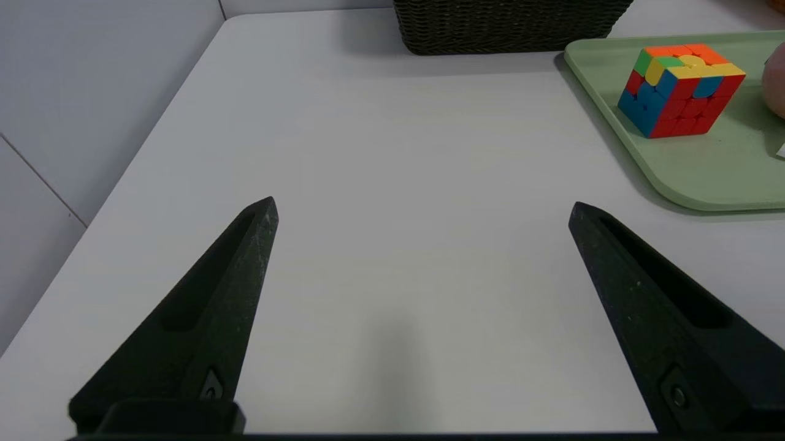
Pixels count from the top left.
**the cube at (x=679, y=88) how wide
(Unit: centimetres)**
Approximately 8.0 centimetres.

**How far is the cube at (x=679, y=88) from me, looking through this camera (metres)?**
About 0.302 metres.

